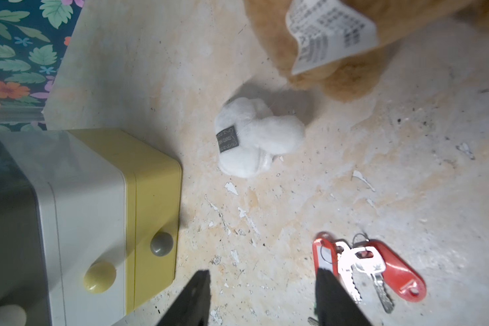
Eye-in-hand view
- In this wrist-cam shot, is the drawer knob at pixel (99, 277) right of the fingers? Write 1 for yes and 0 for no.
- 0
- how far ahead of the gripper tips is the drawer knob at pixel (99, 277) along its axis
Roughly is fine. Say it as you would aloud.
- nine centimetres
